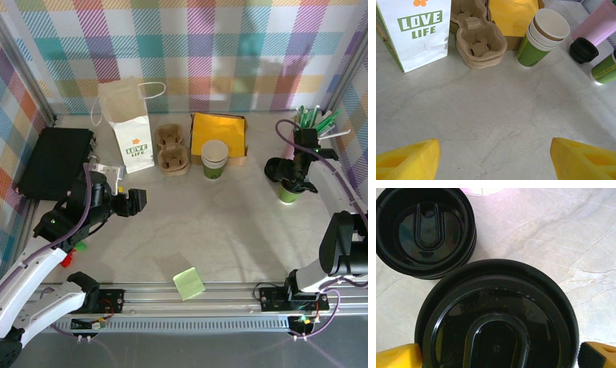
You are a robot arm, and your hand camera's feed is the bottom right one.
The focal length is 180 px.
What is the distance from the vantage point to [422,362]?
9.3 centimetres

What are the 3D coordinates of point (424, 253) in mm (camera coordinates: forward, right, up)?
(172, -67, 23)

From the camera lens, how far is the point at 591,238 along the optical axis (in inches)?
8.03

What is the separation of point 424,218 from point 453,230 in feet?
0.10

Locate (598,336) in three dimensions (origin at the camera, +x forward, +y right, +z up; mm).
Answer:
(206, 119, -69)

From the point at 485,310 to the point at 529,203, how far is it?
0.513 feet

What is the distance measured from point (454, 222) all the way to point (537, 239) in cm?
9.2

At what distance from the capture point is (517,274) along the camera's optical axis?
9.5 cm

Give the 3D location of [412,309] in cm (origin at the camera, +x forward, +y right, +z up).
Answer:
(20.6, -9.5, -3.6)

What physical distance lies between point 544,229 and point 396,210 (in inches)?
5.88

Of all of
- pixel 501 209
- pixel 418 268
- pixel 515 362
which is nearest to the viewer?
pixel 515 362

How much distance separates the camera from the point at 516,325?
0.283 ft

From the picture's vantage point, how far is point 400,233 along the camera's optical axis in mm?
172

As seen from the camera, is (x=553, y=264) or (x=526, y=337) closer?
(x=526, y=337)

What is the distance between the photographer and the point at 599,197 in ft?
0.67

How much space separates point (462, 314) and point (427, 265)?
0.09m

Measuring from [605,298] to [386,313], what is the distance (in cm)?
25.3

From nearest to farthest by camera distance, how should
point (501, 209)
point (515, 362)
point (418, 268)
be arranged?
point (515, 362) → point (418, 268) → point (501, 209)

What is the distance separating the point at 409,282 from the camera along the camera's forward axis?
0.20 metres

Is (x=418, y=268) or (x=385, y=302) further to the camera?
(x=385, y=302)

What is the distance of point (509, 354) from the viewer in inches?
3.53

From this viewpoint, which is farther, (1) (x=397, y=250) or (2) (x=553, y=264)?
(2) (x=553, y=264)

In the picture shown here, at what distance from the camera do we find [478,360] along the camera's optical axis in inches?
3.49
